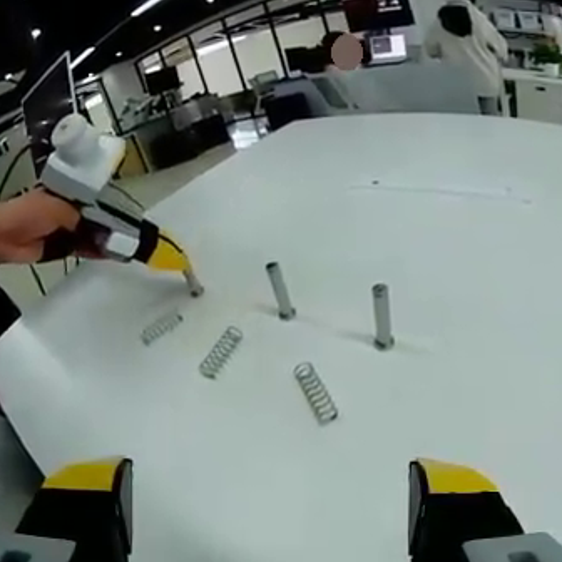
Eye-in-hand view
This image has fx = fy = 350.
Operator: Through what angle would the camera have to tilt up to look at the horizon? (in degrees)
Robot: approx. 34 deg
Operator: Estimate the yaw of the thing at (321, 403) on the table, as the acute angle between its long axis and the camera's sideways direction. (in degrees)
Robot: approx. 71 deg
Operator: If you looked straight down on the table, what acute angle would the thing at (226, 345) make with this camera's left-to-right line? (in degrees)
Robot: approx. 63 deg
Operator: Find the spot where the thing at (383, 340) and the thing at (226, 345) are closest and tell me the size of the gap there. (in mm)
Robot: approx. 128 mm
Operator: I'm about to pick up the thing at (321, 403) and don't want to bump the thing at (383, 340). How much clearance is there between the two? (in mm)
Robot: approx. 53 mm
